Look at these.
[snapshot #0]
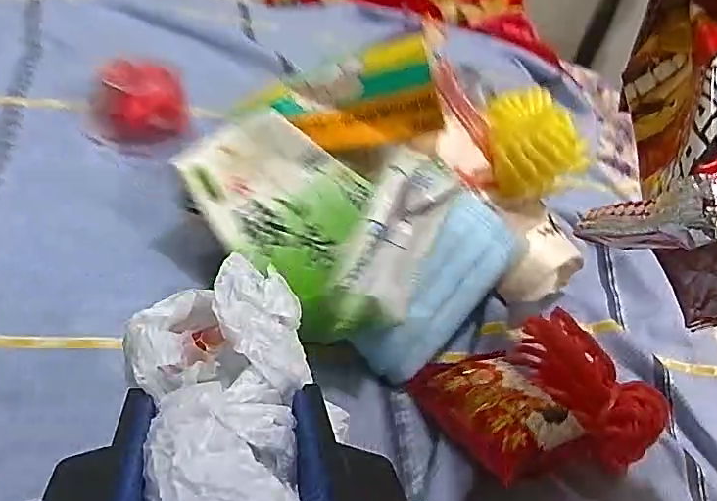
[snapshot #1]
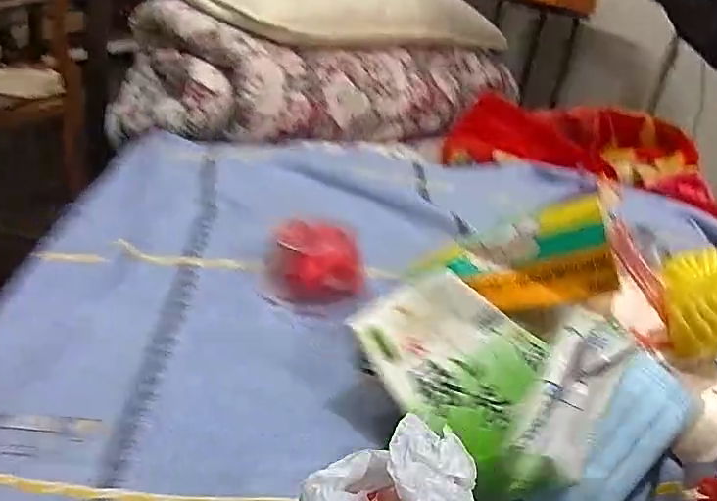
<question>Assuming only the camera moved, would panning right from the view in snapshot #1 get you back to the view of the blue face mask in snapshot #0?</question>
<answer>Yes</answer>
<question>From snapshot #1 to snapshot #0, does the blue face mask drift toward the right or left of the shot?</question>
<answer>Left</answer>
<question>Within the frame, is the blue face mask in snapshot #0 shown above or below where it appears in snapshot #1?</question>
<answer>Above</answer>
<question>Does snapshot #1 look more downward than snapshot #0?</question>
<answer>No</answer>
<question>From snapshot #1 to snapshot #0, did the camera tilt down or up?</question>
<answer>Down</answer>
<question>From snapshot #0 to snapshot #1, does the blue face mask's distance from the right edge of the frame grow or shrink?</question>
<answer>Shrink</answer>
